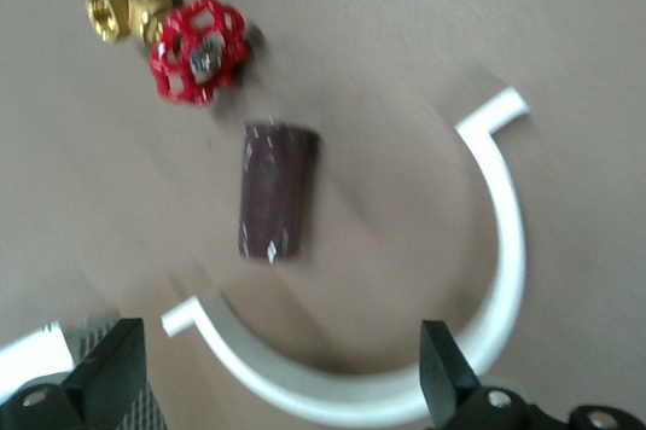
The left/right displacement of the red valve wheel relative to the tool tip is 37 mm to the left.
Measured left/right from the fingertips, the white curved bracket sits 44 mm to the right.
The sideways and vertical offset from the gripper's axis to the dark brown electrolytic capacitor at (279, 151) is 4 mm to the left and 65 mm up.
